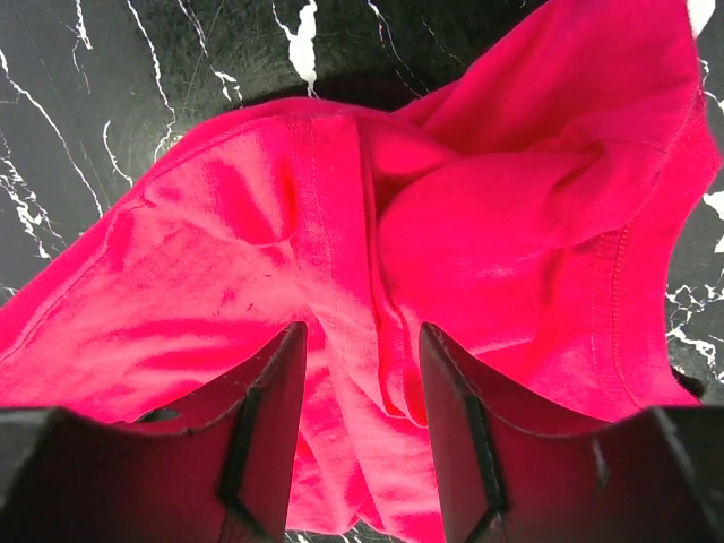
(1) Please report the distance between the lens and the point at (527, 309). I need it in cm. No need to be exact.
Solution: 19 cm.
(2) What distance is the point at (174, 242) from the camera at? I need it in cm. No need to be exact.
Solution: 22 cm.
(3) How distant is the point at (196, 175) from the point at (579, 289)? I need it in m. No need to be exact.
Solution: 0.16 m.
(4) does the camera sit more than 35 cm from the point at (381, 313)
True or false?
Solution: False.
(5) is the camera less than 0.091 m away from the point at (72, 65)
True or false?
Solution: False.
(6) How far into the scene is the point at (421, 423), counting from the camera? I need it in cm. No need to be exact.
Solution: 19 cm.
